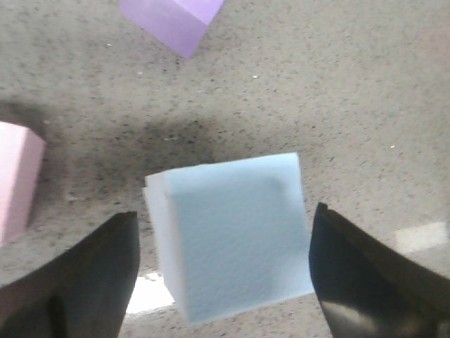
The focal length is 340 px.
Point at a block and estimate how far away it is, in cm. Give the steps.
Location: (228, 220)
Edges: (219, 163), (241, 311)
Span in the image = sqrt((241 - 219)^2 + (311 - 163)^2) = 150 px
Real span ≈ 5.8 cm
Depth = focal length * real span / span in the image = 340 * 5.8 / 150 = 13.1 cm
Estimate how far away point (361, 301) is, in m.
0.083
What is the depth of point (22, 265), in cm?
21.8
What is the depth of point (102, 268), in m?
0.088
